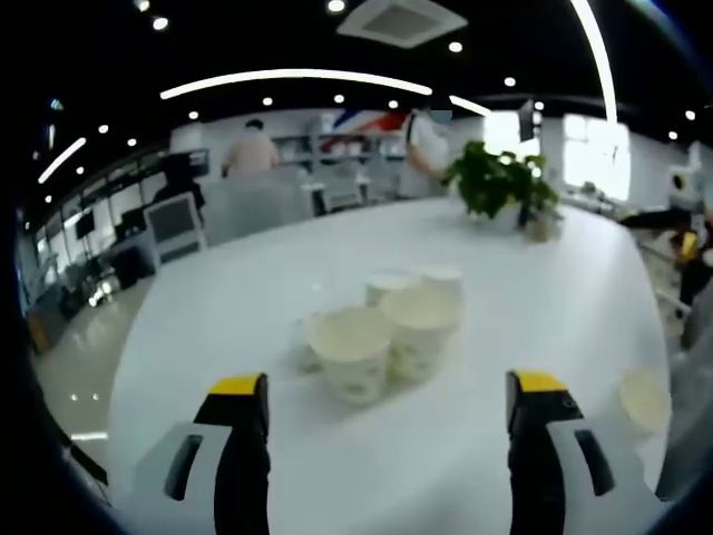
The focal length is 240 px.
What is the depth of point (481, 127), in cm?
482.7
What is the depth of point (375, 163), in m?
4.66
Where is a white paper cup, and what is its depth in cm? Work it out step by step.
Pixel: (350, 339)
Edge pixels: (315, 350), (387, 358)
Span in the image = √((387 - 315)² + (358 - 350)²) = 72 px
Actual span ≈ 5.9 cm
Distance = focal length · actual span / span in the image = 240 · 5.9 / 72 = 19.7 cm
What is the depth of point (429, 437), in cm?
17.3
